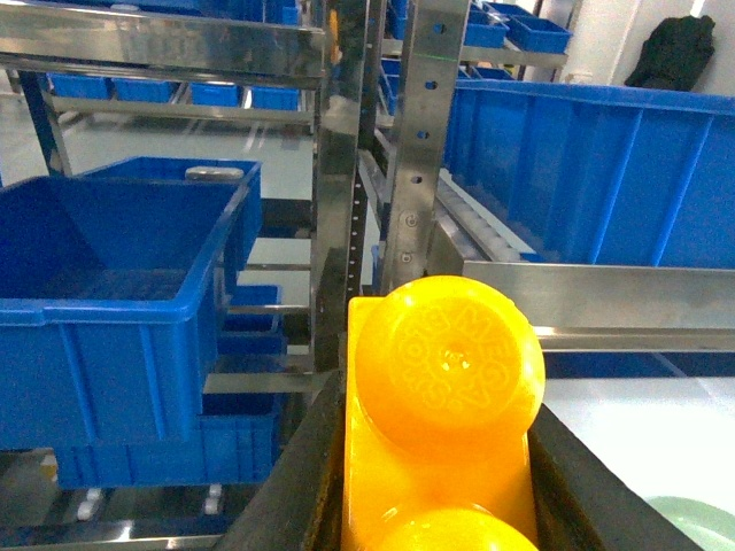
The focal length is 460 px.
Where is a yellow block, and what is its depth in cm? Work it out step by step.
Pixel: (445, 361)
Edges: (347, 412), (534, 417)
Apparent span = sqrt((534 - 347)**2 + (417 - 412)**2) = 187 px
Actual span ~ 2.9 cm
Distance = focal length * actual span / apparent span = 460 * 2.9 / 187 = 7.1 cm
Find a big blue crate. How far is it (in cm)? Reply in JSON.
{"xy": [113, 278], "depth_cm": 82.5}
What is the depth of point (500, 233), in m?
0.536
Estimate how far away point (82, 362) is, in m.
0.419
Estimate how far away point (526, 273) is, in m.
0.441
